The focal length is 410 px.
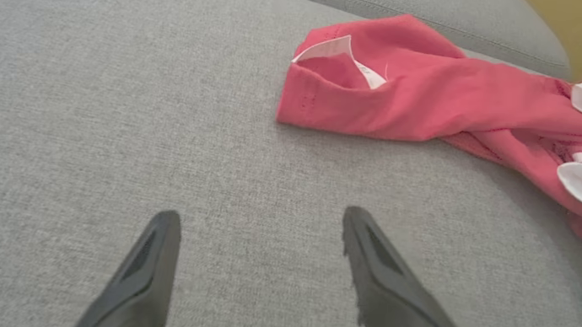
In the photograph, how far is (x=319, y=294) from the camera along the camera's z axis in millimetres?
164

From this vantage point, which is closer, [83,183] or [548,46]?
[83,183]

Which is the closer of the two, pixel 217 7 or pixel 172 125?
pixel 172 125

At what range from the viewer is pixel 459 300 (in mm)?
181

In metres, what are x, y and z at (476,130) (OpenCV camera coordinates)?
(0.107, -0.019, 0.248)

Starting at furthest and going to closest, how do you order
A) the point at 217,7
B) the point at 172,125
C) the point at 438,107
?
the point at 217,7 → the point at 438,107 → the point at 172,125

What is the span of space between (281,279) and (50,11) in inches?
8.74

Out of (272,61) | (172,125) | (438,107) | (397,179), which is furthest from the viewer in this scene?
(272,61)

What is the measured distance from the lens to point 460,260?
197 mm

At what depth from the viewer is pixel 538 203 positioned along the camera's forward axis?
0.245m

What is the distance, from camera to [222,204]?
7.05 inches

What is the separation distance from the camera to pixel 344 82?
23.6 cm

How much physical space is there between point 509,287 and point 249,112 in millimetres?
155

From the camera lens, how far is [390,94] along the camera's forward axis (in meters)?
0.234

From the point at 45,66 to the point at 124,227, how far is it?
0.112 meters

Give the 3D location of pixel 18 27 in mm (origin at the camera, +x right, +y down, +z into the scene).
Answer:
(-158, -79, 229)

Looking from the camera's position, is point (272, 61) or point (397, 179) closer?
point (397, 179)

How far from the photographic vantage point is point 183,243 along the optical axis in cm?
16.1

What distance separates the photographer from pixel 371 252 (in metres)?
0.091

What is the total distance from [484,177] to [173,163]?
0.581ft

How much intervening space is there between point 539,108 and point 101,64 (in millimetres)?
255

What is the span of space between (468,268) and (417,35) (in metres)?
0.152

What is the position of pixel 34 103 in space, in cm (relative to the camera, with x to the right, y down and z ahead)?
(-12.3, -2.9, 18.9)
